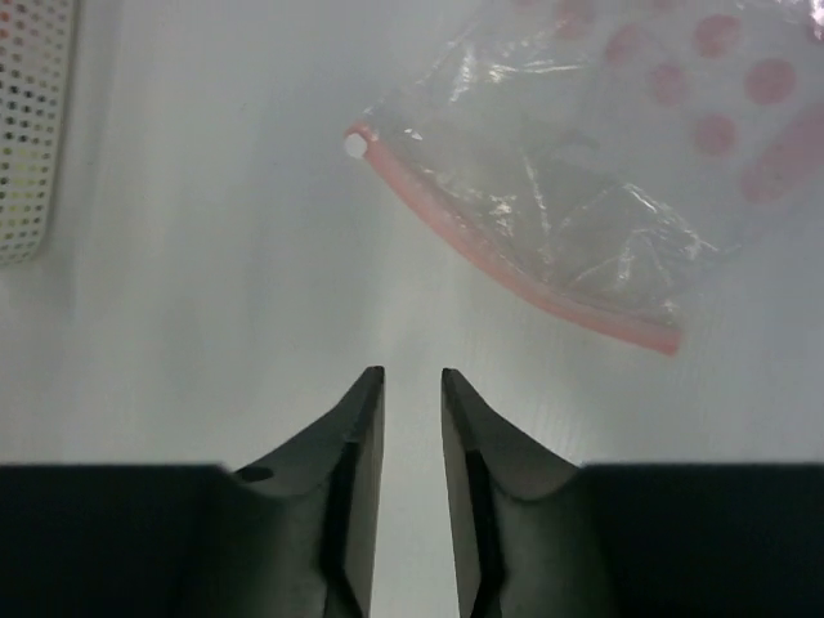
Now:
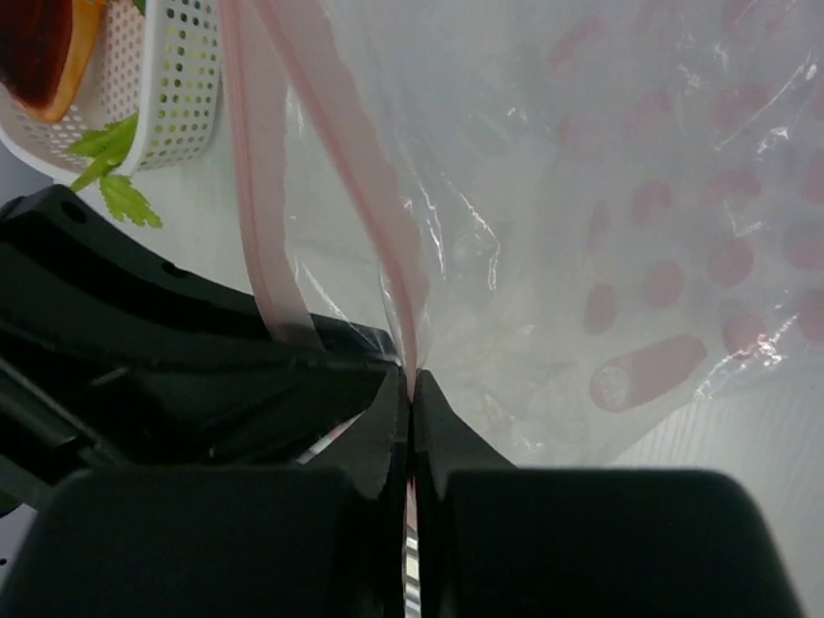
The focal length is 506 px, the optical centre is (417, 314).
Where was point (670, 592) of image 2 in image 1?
on the gripper
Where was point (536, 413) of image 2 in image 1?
hidden
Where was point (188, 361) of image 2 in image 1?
moved
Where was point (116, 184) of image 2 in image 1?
out of view
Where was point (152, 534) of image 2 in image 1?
on the gripper
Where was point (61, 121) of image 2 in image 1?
out of view
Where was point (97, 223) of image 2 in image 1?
moved
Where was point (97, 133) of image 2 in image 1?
out of view
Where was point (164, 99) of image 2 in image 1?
out of view
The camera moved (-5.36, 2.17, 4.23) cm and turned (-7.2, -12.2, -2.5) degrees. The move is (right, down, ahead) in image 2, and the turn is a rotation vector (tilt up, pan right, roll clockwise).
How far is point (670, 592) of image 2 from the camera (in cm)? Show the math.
In image 1: it moves with the camera, so can't triangulate
Depth by eye ≈ 2.9 cm
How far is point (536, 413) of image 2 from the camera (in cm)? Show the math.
In image 1: hidden, so can't triangulate
Depth by eye ≈ 35.8 cm
